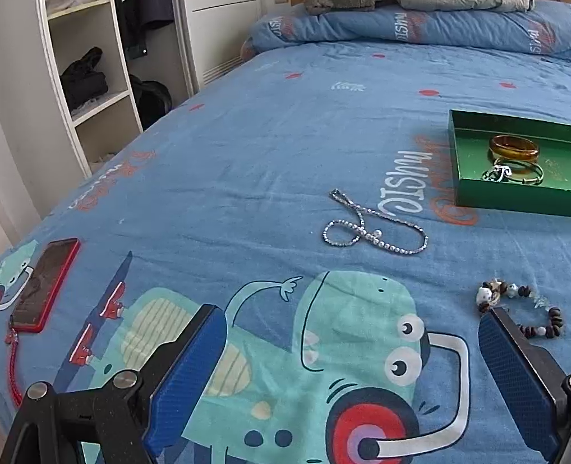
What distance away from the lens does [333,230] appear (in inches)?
13.59

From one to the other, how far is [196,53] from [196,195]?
1188 millimetres

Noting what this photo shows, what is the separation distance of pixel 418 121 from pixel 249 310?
0.418m

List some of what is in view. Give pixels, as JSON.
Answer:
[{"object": "beaded bracelet", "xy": [525, 307]}, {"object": "rhinestone chain", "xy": [372, 228]}, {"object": "red phone", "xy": [45, 284]}]

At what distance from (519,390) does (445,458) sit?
14.5 centimetres

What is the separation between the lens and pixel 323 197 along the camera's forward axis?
391 millimetres

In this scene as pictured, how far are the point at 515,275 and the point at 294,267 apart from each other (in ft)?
0.665

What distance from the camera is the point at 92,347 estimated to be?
0.958 ft

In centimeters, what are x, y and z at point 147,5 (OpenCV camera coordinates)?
(-58.9, -84.9, 106.3)

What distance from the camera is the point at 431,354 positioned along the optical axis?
226 mm

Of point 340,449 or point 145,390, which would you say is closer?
point 145,390

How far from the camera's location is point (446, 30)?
40.58 inches

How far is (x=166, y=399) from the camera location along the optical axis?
0.077m

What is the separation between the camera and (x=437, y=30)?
104.4cm

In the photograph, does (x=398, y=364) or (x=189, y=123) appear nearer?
(x=398, y=364)

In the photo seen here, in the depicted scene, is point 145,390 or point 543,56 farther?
point 543,56

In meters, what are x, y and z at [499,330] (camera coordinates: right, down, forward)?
(0.064, 0.032, 0.088)

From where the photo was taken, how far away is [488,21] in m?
0.964
